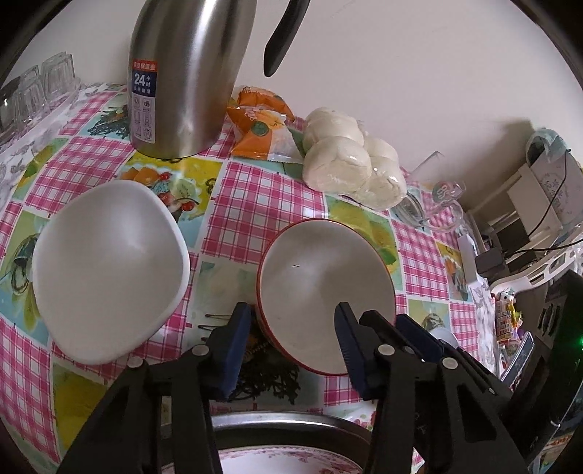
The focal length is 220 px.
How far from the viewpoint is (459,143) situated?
1.211 ft

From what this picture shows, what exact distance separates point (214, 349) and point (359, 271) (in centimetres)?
14.4

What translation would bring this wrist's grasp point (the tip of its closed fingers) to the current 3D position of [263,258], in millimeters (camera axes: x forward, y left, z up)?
(7, 16, 30)

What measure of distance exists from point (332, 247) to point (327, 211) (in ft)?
0.28

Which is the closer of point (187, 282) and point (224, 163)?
point (187, 282)

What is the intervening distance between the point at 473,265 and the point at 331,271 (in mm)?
374

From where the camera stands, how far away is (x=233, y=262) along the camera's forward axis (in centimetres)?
19.3

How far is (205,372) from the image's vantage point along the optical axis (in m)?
0.07

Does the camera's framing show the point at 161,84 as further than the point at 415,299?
No

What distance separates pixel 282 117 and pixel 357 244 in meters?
0.21

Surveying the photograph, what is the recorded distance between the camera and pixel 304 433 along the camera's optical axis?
99mm

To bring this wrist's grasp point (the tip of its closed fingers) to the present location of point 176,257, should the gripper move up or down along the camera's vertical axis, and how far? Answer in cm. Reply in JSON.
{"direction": "up", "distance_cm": 3.1}

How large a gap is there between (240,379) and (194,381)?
109mm

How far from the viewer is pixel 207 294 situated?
0.17 m

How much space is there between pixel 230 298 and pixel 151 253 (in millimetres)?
77

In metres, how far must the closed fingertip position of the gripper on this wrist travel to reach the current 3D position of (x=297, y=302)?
0.07

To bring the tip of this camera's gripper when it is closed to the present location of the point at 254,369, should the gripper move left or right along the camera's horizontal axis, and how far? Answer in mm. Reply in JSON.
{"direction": "left", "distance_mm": 28}

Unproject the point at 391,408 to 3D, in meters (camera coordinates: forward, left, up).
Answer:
(0.047, -0.029, -0.045)

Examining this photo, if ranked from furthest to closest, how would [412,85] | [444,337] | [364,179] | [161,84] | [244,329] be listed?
[412,85] → [364,179] → [444,337] → [161,84] → [244,329]

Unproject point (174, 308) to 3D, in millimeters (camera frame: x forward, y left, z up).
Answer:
(104, 61, -30)

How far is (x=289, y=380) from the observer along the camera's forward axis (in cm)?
16.6

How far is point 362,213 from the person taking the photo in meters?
0.29

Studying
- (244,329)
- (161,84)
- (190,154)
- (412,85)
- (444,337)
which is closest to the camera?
(244,329)

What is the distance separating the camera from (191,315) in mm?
160

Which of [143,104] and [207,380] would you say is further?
[143,104]

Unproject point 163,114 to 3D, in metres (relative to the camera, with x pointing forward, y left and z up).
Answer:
(0.162, 0.125, 0.133)

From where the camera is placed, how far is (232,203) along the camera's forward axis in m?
0.22
